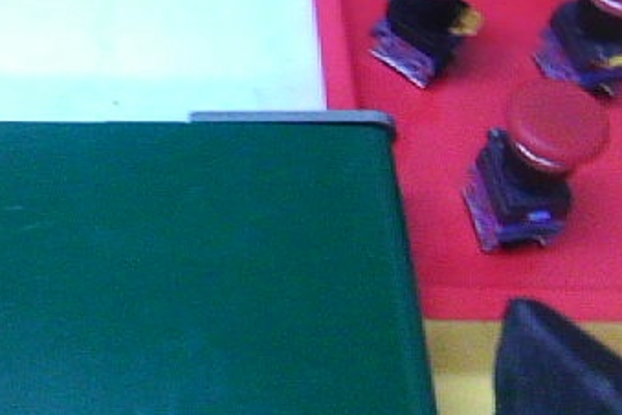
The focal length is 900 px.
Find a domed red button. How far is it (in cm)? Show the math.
Location: (556, 125)
Opposite edges: (534, 82), (579, 163)
Span in pixels = sqrt((579 - 534)**2 + (163 - 82)**2) = 93 px
Real span ~ 3.5 cm
Distance = focal length * real span / span in pixels = 900 * 3.5 / 93 = 33.9 cm
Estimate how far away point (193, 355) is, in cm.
29.1
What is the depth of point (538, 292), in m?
0.345
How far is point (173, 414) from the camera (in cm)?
28.0
